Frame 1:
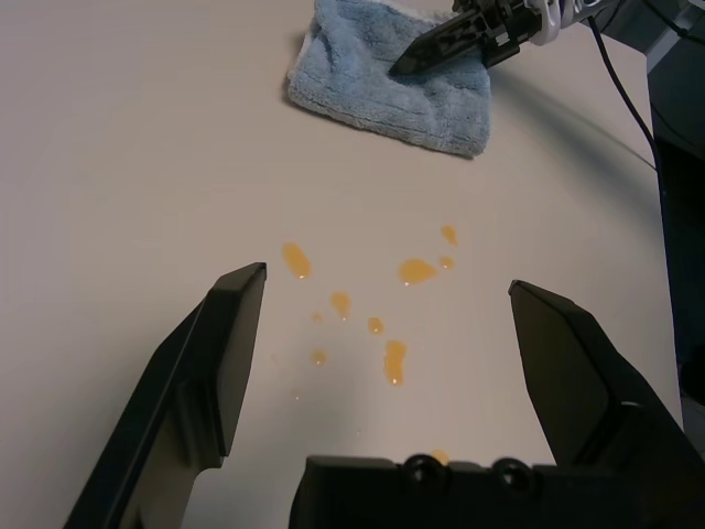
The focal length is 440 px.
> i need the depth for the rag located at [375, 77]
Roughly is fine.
Roughly 34 centimeters from the viewpoint.
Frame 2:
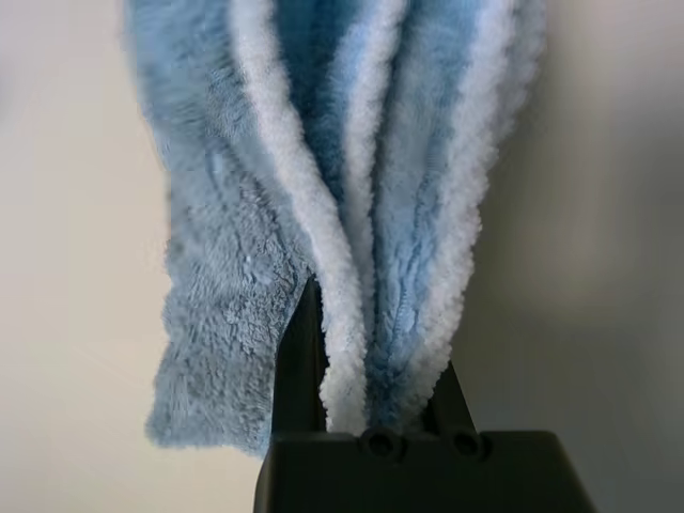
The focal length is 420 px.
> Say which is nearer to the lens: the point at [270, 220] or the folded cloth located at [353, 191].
Should be the folded cloth located at [353, 191].
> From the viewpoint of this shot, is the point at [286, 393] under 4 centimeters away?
no
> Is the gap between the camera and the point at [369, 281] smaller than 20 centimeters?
yes
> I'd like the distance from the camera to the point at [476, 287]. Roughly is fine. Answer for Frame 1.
28 centimeters or so.
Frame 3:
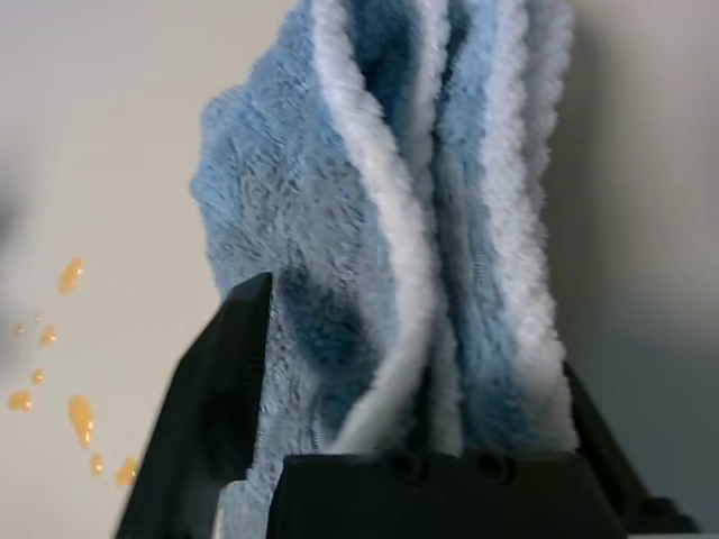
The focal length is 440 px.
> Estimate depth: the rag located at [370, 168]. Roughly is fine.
10 centimeters or so.
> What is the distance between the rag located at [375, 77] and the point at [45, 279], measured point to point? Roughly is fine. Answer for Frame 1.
roughly 26 centimeters
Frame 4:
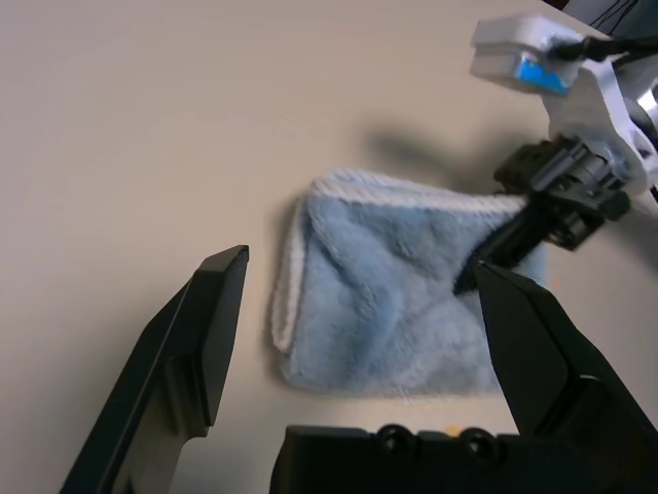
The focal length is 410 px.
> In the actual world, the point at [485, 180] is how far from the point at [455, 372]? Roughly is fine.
Looks like 16 centimeters.
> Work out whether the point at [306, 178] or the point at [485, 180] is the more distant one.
That's the point at [485, 180].
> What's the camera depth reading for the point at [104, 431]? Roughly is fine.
The point at [104, 431] sits about 6 centimeters away.
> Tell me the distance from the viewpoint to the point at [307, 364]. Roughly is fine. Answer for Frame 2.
10 centimeters, roughly.
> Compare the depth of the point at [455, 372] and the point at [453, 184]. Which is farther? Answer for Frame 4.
The point at [453, 184] is more distant.
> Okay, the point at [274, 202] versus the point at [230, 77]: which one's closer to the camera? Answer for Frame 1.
The point at [274, 202] is nearer.
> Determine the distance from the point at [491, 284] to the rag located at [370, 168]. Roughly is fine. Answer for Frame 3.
~4 centimeters
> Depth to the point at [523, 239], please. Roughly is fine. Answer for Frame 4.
Around 24 centimeters.
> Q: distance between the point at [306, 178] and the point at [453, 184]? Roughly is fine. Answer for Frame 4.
Close to 11 centimeters.
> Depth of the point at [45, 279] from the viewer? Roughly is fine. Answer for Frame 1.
That's 22 centimeters.
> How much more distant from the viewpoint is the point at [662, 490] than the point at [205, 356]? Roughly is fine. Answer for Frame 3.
My estimate is 2 centimeters.
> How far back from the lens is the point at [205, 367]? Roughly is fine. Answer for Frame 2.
Estimated at 13 centimeters.
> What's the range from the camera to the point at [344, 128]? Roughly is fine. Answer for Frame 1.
The camera is 33 centimeters from the point at [344, 128].
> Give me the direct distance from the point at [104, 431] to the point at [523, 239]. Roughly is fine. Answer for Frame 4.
Straight line: 23 centimeters.
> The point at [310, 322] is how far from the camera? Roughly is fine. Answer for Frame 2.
I'd say 11 centimeters.
